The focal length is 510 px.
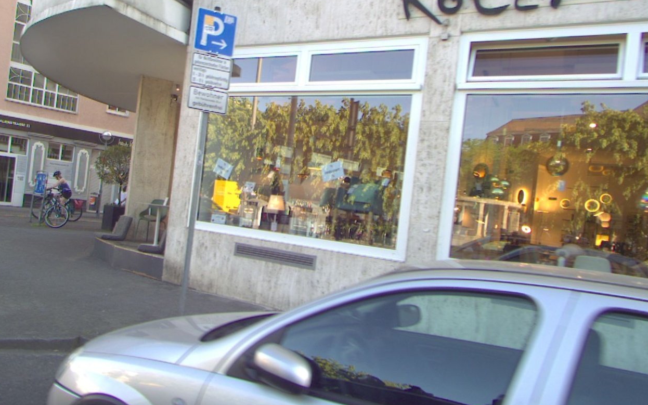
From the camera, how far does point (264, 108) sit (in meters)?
9.18

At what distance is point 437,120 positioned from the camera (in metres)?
6.12

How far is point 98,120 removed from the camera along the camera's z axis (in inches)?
932

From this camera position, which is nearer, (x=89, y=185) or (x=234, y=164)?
(x=234, y=164)

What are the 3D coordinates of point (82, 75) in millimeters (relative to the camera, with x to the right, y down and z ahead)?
(-5171, -2637, 10467)

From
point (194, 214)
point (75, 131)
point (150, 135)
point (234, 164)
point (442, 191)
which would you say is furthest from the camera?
point (75, 131)

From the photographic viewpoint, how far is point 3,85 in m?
20.6

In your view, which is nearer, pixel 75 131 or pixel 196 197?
pixel 196 197

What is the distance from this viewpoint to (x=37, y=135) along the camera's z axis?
21553 mm

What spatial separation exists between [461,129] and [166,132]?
6.24m

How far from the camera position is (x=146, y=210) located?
9999 mm

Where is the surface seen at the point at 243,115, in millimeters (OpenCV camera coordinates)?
(-1380, -1428, 8599)

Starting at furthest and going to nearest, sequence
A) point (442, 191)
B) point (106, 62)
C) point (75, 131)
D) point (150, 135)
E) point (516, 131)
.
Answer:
1. point (75, 131)
2. point (516, 131)
3. point (150, 135)
4. point (106, 62)
5. point (442, 191)

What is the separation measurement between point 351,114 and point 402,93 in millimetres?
7562

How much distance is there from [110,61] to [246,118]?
286 centimetres

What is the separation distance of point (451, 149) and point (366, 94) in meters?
1.25

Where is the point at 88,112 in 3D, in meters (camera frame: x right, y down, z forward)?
(-11.22, -4.14, 23.29)

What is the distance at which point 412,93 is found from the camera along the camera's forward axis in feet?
20.7

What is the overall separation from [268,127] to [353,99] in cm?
281

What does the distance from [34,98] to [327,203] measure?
66.4 feet

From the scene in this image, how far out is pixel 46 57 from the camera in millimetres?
9301

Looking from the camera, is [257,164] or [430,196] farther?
[257,164]

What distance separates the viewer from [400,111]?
13.0 meters
